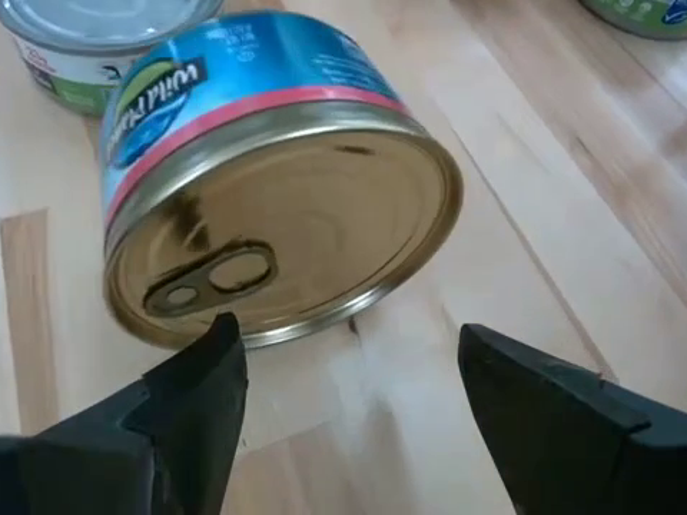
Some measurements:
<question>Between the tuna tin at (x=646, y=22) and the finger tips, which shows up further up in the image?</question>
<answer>The tuna tin at (x=646, y=22) is further up in the image.</answer>
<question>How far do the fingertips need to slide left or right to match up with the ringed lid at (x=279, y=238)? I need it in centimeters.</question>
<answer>Estimate: 1.9 centimeters left.</answer>
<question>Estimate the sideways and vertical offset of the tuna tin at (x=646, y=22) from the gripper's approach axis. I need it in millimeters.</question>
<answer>Move 158 millimeters right and 87 millimeters up.</answer>
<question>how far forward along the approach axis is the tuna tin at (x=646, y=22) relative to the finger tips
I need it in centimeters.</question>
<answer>17.0 centimeters ahead.</answer>
